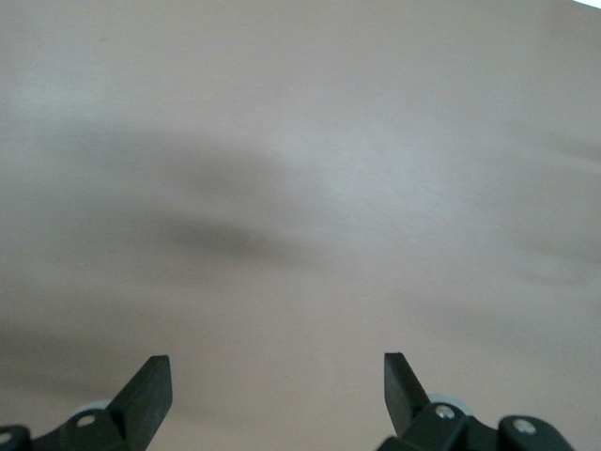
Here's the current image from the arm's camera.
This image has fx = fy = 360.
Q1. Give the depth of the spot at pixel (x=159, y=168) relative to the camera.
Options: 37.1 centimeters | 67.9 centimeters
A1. 37.1 centimeters

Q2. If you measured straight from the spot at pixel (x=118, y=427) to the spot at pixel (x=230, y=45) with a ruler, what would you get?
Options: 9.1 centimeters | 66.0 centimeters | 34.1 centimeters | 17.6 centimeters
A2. 34.1 centimeters

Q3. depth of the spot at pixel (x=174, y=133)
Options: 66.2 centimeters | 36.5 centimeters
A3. 36.5 centimeters

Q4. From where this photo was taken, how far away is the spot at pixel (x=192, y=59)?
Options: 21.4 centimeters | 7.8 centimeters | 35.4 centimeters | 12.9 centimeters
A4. 35.4 centimeters

